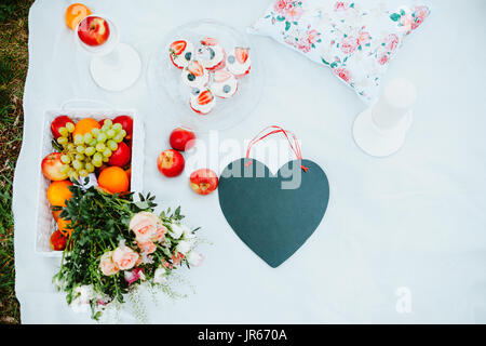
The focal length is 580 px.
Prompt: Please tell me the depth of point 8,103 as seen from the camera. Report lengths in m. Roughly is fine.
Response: 1.8 meters

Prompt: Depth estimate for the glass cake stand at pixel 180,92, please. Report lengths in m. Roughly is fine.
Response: 1.6 meters

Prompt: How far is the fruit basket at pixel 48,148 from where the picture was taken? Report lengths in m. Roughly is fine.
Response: 1.4 meters

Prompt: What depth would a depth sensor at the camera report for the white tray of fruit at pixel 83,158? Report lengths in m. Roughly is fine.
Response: 1.4 meters

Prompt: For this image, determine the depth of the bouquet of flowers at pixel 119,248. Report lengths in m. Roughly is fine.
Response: 1.2 meters

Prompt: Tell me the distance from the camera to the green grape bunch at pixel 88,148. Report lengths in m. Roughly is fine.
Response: 1.4 meters

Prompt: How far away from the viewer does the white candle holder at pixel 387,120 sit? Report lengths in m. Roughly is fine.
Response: 1.5 meters

